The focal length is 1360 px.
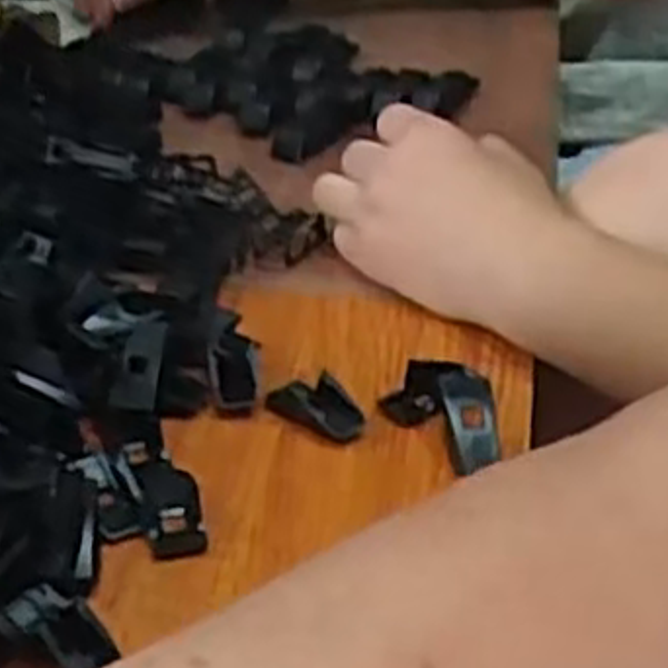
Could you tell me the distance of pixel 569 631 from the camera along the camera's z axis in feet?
0.93

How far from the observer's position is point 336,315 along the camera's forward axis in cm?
57.0

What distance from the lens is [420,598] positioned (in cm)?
28.1

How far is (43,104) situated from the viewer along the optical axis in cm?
68.5

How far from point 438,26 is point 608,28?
368mm

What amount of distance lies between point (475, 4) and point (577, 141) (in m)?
0.23

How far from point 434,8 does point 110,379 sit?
1.820ft

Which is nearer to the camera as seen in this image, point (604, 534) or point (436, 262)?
point (604, 534)

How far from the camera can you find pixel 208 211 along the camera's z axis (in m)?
0.64

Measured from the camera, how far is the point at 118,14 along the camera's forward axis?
906 mm

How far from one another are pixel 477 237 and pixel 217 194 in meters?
0.15

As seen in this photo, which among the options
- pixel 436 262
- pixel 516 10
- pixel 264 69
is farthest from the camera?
pixel 516 10

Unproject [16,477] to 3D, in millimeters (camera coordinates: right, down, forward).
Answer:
(-102, 46, 436)

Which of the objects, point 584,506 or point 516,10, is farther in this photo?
point 516,10

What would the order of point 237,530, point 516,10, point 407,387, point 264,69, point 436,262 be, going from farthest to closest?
point 516,10 → point 264,69 → point 436,262 → point 407,387 → point 237,530

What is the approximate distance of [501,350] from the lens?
1.789ft

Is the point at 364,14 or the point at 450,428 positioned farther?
the point at 364,14

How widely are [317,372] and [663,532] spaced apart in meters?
0.26

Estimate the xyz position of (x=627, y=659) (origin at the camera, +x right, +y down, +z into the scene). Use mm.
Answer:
(63, 69, 287)

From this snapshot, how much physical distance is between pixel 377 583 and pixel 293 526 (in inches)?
7.06

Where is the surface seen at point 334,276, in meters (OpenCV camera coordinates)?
(0.000, -0.025, 0.608)

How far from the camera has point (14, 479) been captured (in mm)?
435

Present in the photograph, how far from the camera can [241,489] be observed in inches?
18.69
